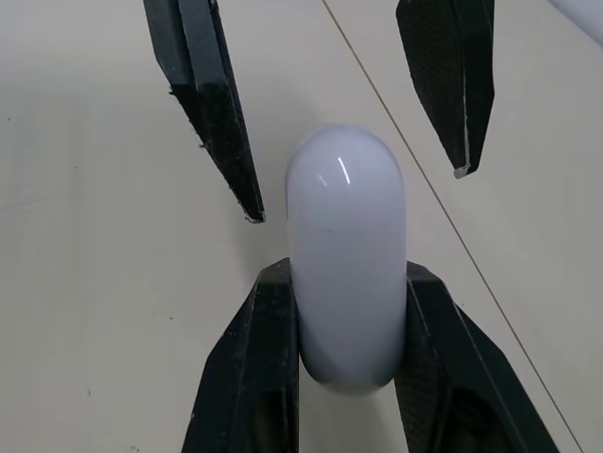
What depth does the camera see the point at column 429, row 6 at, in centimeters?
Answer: 9.3 cm
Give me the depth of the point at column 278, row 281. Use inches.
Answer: 3.0 in
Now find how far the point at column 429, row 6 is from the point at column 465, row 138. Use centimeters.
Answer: 3.3 cm
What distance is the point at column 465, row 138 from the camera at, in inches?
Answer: 3.5 in
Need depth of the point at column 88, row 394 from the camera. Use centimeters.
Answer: 16.1 cm
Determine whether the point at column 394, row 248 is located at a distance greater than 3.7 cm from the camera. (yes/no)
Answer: yes
